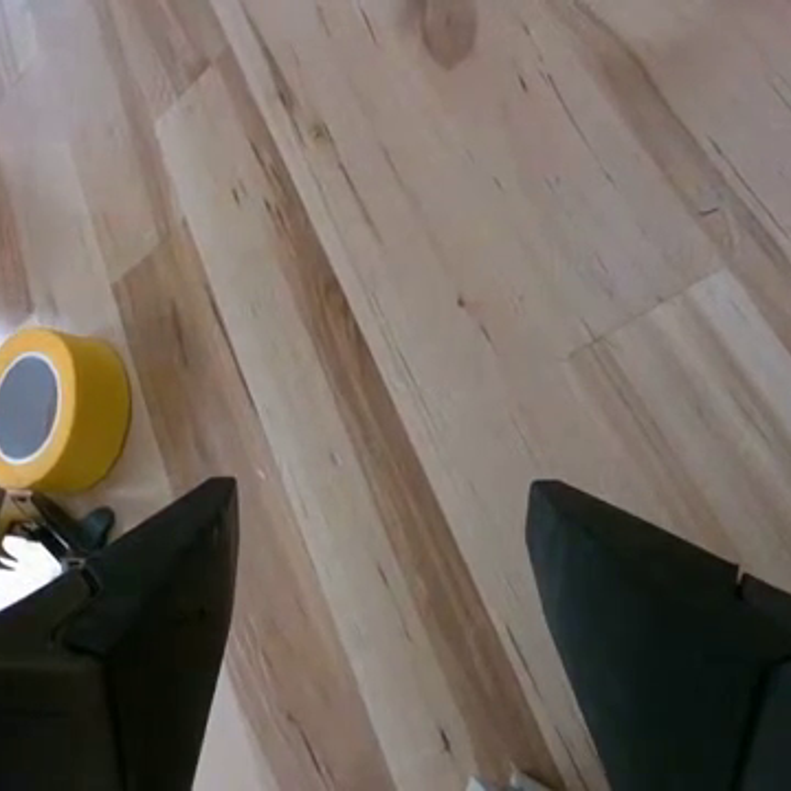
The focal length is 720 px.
Lateral alignment with the yellow tape roll at 51,409: which direction should the gripper move?
[A] left [B] right
A
Which direction, right or left, takes the gripper farther from the black clip at 25,528?
[A] right [B] left
A
To get to the yellow tape roll at 51,409, does the black clip at 25,528 need to travel up or down in the frame?
[A] down [B] up
B
